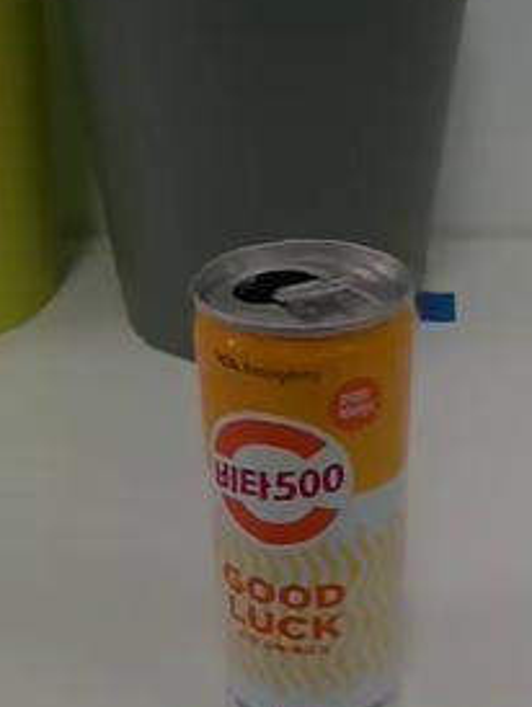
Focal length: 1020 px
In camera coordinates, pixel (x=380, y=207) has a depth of 465 mm.
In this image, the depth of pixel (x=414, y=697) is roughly 294 mm.
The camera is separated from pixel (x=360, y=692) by 269 mm.
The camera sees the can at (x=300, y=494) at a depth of 235 mm.
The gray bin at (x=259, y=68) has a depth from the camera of 414 mm.
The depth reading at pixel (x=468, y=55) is 588 mm.
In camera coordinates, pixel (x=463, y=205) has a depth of 629 mm.
